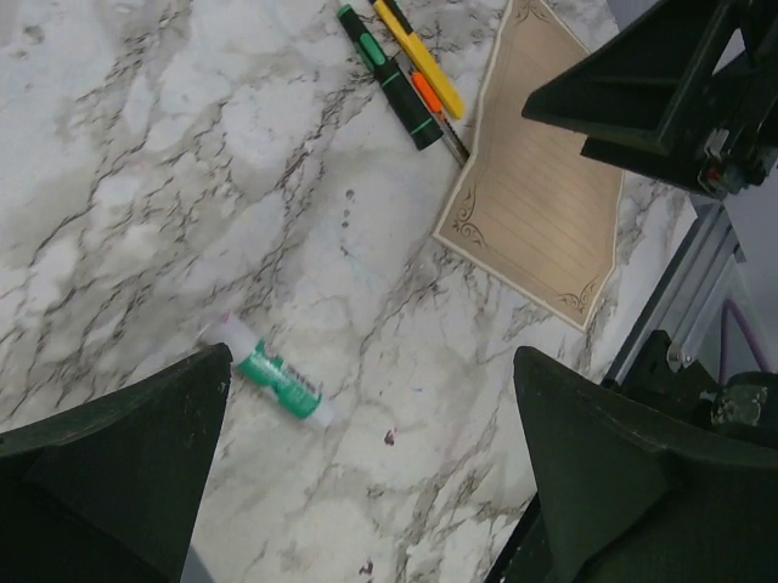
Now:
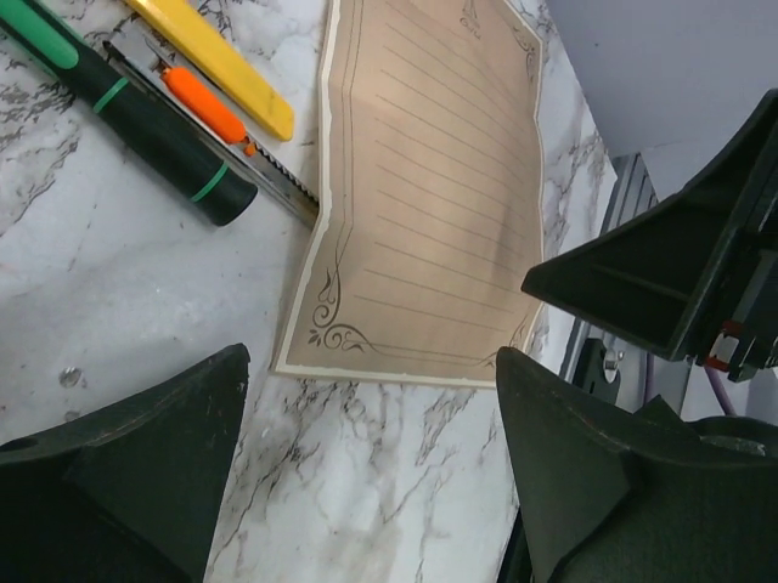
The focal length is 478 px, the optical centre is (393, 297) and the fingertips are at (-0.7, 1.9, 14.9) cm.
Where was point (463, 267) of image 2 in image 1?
[552, 219]
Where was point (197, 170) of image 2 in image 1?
[417, 118]
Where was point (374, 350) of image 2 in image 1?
[487, 249]
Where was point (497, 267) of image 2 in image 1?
[576, 231]
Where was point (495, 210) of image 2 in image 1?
[579, 195]
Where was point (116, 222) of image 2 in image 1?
[378, 135]
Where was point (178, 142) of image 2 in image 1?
[412, 104]
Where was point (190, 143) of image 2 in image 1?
[417, 106]
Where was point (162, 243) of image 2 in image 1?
[394, 151]
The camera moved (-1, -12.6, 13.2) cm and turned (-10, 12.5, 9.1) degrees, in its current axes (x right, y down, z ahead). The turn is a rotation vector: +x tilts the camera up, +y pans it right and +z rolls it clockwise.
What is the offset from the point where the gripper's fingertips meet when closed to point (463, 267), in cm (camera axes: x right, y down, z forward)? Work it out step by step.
Same point in image 1: (552, 219)
Lens distortion: small
Corrected for the turn = (552, 219) rotated by (10, -12.5, -9.1) degrees = (427, 119)
Shift in y = 119 - 267 = -148 px
Pixels from centre = 119 - 297 = -178 px
Depth = (focal length · move down - pixels from centre · move ahead) / shift = (478 · (-12.6) - (-178) · 13.2) / (-148) = (-6022.8 - (-2349.6)) / (-148) = -3673.2 / (-148) = 24.8 cm
Right of the camera = (x - centre x) · depth / focal length = (463 - 393) · 24.8 / 478 = 3.6 cm
Down from the camera = (y - centre y) · depth / focal length = (267 - 297) · 24.8 / 478 = -1.6 cm
Offset = (right, down, depth) - fingertips = (3.6, -1.6, 24.8) - (-0.7, 1.9, 14.9) = (4.3, -3.5, 9.9) cm
Would closing now pinch that exact spot? no
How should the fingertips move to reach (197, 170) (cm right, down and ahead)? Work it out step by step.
Same point in image 1: (417, 118)
Lens distortion: small
Corrected for the turn = (417, 118) rotated by (10, -12.5, -9.1) degrees = (270, 17)
Shift in y = 17 - 170 = -153 px
Pixels from centre = 17 - 297 = -280 px
Depth = (focal length · move down - pixels from centre · move ahead) / shift = (478 · (-12.6) - (-280) · 13.2) / (-153) = (-6022.8 - (-3696)) / (-153) = -2326.8 / (-153) = 15.2 cm
Right of the camera = (x - centre x) · depth / focal length = (197 - 393) · 15.2 / 478 = -6.2 cm
Down from the camera = (y - centre y) · depth / focal length = (170 - 297) · 15.2 / 478 = -4.0 cm
Offset = (right, down, depth) - fingertips = (-6.2, -4.0, 15.2) - (-0.7, 1.9, 14.9) = (-5.5, -5.9, 0.3) cm
Would closing now pinch that exact spot? no
